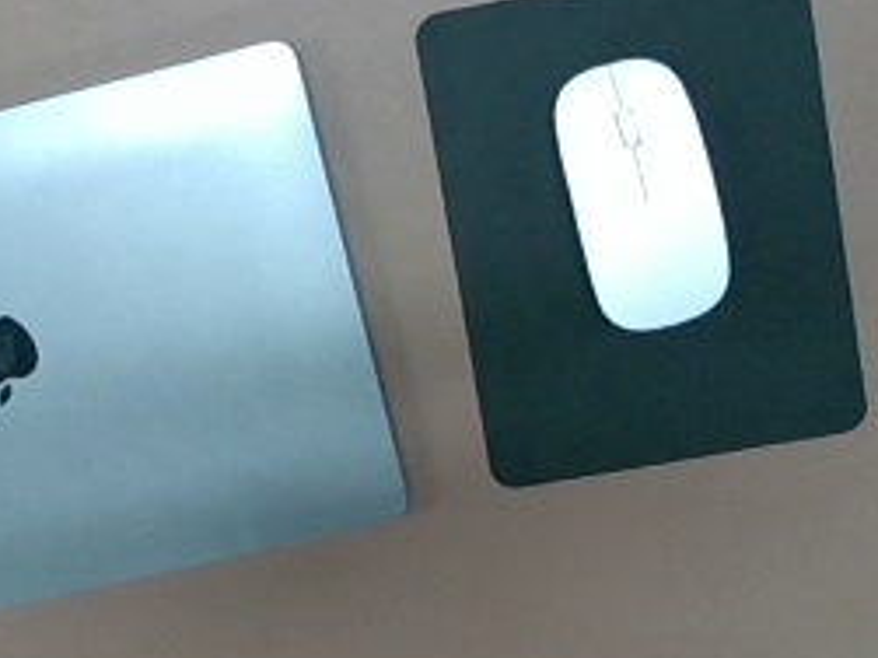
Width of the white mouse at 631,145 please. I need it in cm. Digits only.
5.8

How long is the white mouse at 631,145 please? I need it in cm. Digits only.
11.2

